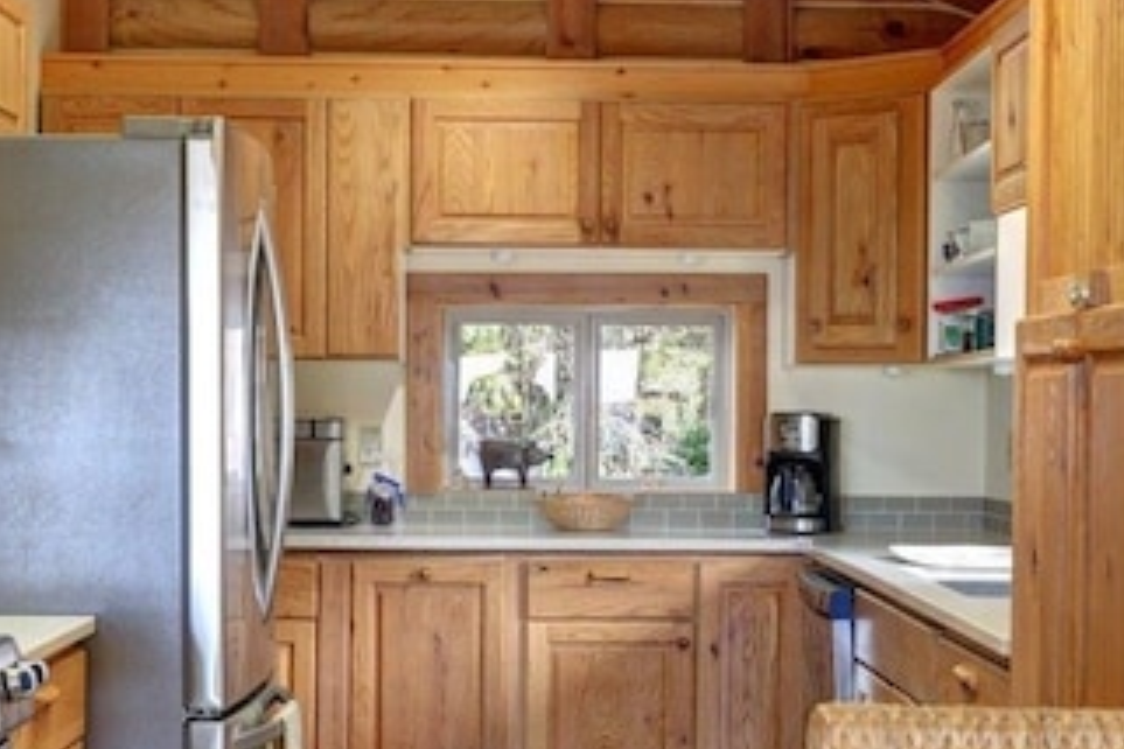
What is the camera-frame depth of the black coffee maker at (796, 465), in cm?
466.0
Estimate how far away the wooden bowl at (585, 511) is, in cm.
459.4
